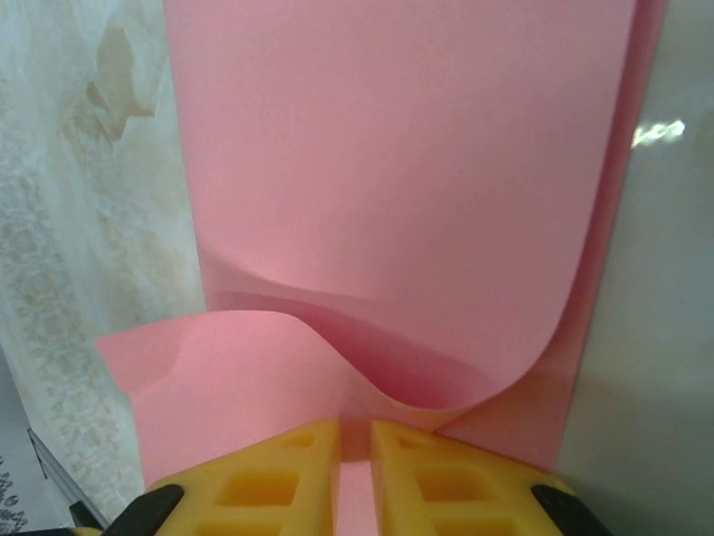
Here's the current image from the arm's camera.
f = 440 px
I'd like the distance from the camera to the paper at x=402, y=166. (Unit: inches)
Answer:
Around 2.8 inches.
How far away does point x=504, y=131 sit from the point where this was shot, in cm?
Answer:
Around 5.8 centimetres.
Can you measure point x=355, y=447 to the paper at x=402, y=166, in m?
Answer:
Around 0.059 metres.
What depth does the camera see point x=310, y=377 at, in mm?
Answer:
Around 97 millimetres.
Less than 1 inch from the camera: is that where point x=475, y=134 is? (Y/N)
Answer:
N.
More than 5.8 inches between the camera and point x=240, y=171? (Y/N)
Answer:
N.
